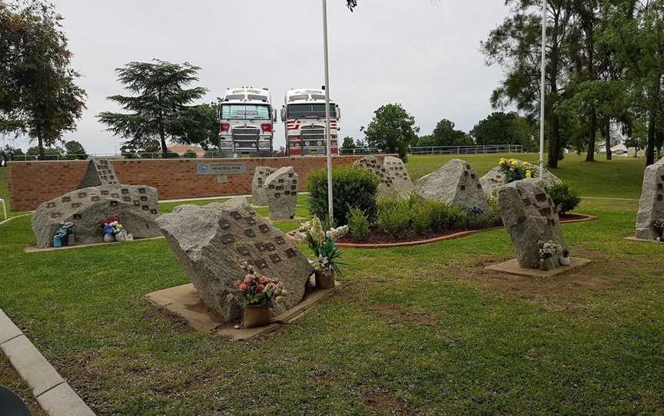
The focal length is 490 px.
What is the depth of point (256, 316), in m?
4.707
